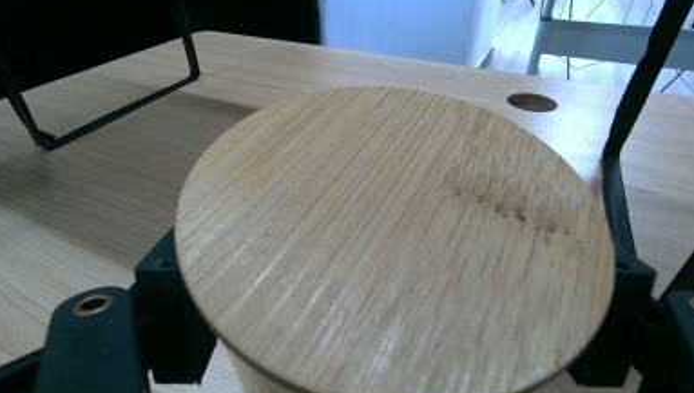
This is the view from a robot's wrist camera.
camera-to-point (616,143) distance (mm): 319
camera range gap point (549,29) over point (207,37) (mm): 963
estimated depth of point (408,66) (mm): 513
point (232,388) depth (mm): 176
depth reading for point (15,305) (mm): 213
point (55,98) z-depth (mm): 447
